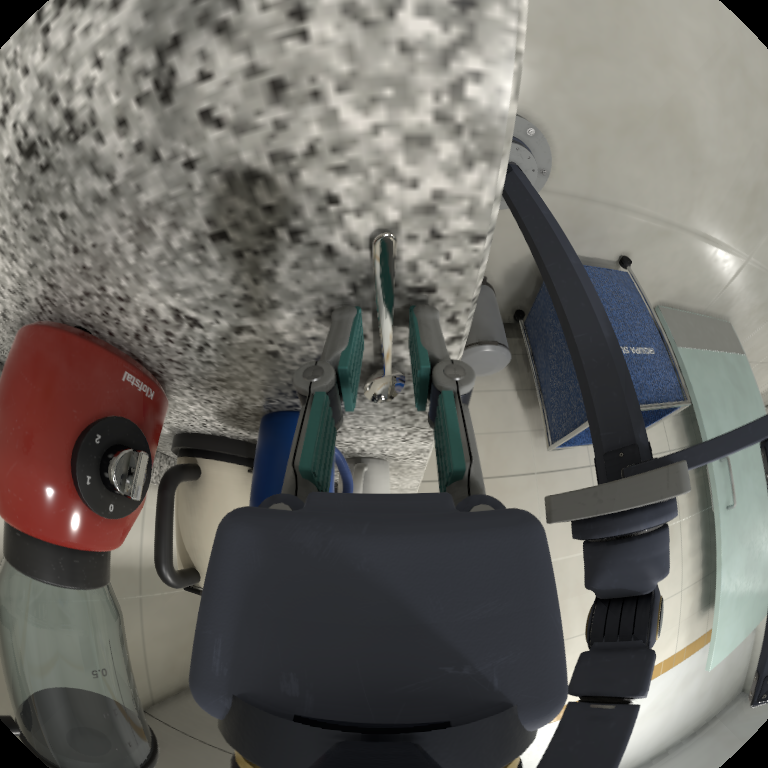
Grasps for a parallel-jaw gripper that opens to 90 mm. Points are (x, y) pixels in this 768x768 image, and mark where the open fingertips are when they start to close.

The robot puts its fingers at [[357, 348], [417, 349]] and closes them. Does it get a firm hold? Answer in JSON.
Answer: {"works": true}

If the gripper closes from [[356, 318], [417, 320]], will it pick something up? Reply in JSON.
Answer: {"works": false, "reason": "blocked"}

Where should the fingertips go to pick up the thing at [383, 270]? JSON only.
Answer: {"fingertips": [[364, 348], [412, 345]]}

